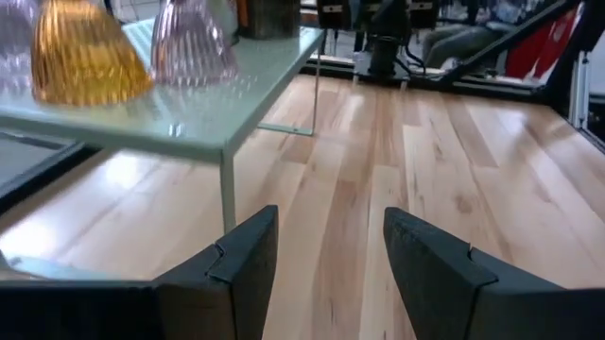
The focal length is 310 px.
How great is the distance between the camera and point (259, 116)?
0.661ft

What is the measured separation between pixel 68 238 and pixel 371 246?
30.1cm

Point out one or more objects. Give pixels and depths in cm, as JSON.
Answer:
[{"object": "amber holder", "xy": [81, 52], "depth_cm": 18.1}]

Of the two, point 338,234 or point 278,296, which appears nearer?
point 278,296

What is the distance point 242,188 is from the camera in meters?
0.375

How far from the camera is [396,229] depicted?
0.305 feet

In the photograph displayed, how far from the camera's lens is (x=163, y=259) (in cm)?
28.5

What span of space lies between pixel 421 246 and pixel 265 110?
161 millimetres

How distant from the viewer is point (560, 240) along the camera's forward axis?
325 mm

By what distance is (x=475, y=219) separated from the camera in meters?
0.347

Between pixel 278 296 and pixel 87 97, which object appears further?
pixel 278 296

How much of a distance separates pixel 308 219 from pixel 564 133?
0.518 metres

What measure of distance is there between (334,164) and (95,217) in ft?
0.950

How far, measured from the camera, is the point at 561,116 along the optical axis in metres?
0.607

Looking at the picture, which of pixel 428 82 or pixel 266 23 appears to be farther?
pixel 428 82

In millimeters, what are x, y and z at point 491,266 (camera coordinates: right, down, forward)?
(39, 20, 64)

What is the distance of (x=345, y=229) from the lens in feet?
1.069

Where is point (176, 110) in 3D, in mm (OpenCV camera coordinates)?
(-79, -39, 187)
